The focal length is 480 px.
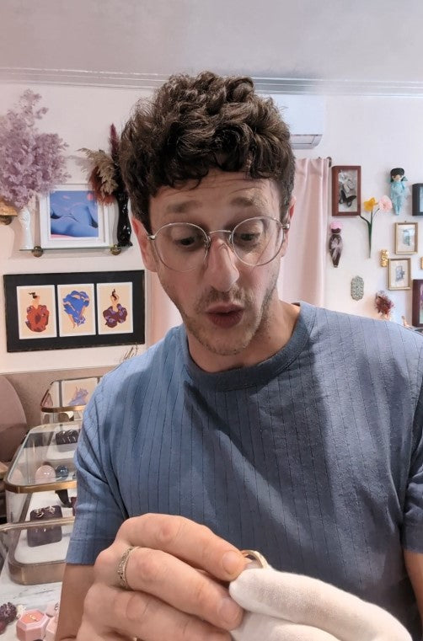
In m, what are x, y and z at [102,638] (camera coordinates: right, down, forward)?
(-0.13, 0.39, 0.59)

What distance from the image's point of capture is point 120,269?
3.44 meters

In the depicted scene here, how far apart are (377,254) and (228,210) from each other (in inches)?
124

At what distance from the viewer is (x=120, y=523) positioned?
2.98 feet

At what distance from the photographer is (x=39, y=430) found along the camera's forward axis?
2268 mm

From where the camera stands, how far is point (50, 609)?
4.16 ft

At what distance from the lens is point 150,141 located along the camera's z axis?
854 mm

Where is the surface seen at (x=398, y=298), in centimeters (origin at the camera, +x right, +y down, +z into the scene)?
(146, -17, 374)

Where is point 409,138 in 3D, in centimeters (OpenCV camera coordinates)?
(150, -137, 362)

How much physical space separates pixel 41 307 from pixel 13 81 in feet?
4.86

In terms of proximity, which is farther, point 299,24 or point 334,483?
point 299,24

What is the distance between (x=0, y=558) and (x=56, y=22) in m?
2.30

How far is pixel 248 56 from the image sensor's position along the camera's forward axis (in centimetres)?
280

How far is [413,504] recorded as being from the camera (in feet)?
2.51

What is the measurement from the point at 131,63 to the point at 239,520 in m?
2.85

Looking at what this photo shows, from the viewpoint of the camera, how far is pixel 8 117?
305cm

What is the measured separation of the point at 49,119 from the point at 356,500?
321 centimetres

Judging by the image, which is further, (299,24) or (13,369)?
(13,369)

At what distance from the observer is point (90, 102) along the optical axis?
3242 millimetres

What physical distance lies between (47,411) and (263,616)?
2.42 m

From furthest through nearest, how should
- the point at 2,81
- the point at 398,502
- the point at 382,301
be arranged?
the point at 382,301
the point at 2,81
the point at 398,502

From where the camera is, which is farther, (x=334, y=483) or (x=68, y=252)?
(x=68, y=252)

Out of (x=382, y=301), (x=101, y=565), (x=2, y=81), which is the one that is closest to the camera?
(x=101, y=565)
